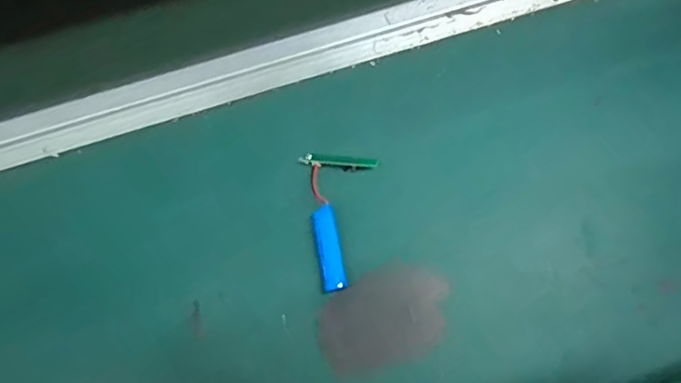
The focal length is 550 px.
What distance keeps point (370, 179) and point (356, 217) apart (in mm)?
35

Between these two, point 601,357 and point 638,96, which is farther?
point 638,96

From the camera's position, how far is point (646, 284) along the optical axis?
427 millimetres

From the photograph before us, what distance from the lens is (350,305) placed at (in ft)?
1.448

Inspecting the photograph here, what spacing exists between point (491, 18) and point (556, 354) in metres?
0.296

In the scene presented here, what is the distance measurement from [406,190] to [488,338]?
5.37 inches

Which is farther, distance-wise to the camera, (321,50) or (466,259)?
(321,50)

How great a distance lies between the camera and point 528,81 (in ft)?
1.548

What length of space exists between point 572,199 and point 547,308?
0.093 meters

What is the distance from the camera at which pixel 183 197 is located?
47.5cm

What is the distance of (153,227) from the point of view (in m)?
0.473

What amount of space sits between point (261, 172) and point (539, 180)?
237 mm

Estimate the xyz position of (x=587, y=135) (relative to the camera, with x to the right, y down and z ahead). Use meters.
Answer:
(0.214, -0.049, 0.461)

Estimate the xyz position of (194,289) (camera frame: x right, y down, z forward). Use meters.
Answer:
(-0.119, 0.080, 0.461)

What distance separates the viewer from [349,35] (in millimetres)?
499

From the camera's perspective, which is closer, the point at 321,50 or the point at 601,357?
the point at 601,357

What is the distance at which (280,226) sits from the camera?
46.4 centimetres

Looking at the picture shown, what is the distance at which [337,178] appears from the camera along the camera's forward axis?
46.3cm

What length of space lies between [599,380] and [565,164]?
6.89 inches

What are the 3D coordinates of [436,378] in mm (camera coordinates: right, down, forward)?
(75, 146, 427)

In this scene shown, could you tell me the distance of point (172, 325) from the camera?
17.95 inches
